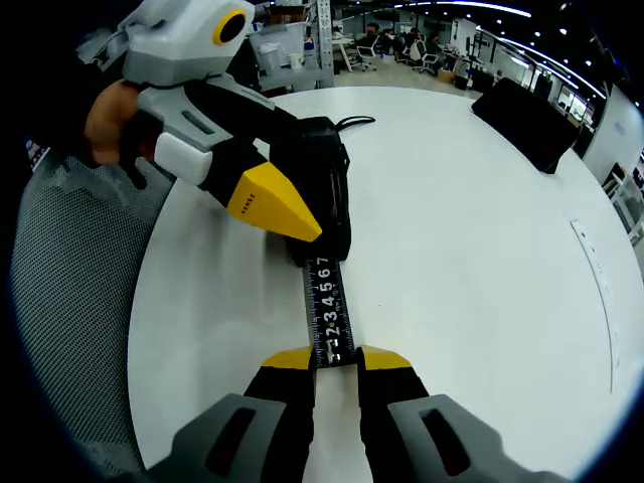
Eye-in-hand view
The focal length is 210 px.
- What's the z-distance of the point at (x=230, y=251) from the camera? Use cm. Just the number.
= 17.1
- Figure out the depth difference between the point at (x=491, y=252) and the closer point at (x=469, y=312)
Use cm. Just the number.
= 2.3
- the point at (x=459, y=303) vs the point at (x=239, y=189), which is further away
= point at (x=459, y=303)
- the depth at the point at (x=495, y=344)? Use cm. Just the number.
= 11.1
- The point at (x=469, y=312) from the point at (x=491, y=252), distance? Use cm. Just the number.
= 6.5
- Less than 6 centimeters between the lens and the point at (x=362, y=335)? Reply YES or NO.
= NO
